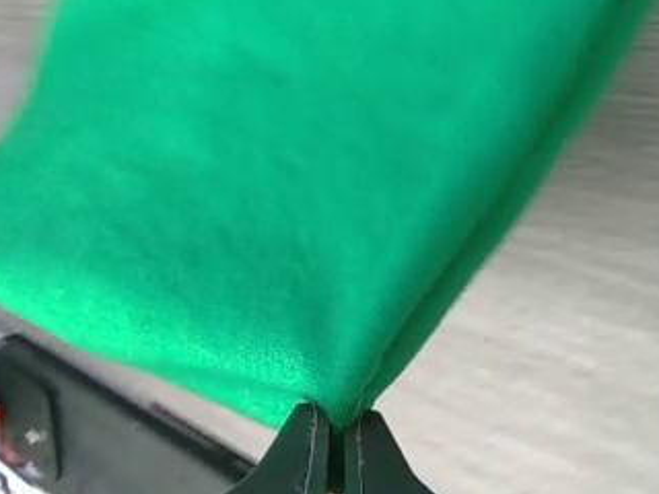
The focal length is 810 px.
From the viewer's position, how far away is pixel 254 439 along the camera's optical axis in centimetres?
37.0

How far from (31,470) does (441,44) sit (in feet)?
1.520

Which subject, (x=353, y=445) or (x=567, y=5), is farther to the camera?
(x=567, y=5)

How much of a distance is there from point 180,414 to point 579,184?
0.260 metres

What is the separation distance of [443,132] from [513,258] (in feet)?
0.208

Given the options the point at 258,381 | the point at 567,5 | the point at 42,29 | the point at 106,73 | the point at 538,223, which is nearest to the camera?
the point at 258,381

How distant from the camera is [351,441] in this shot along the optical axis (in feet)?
0.371

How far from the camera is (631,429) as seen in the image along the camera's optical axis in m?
0.230

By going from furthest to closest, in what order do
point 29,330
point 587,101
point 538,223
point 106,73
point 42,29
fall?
point 29,330, point 42,29, point 106,73, point 538,223, point 587,101

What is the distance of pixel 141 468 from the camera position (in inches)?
17.51

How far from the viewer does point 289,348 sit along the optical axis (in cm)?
15.8

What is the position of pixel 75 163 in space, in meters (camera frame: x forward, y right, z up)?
(0.260, -0.080, 0.026)

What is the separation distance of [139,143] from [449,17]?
10.1 cm

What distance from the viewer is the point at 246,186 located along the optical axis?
0.708 ft

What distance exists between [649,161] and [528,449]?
0.103 meters

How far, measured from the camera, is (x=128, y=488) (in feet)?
1.514

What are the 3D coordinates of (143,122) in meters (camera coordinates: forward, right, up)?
(0.256, -0.058, 0.038)

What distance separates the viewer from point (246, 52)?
0.808 feet

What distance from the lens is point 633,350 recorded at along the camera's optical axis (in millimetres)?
225

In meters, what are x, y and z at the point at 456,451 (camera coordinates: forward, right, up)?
(0.281, 0.045, -0.073)

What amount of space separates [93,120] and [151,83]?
0.077ft

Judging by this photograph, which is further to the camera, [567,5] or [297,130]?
[297,130]

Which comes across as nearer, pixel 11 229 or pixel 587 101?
pixel 587 101
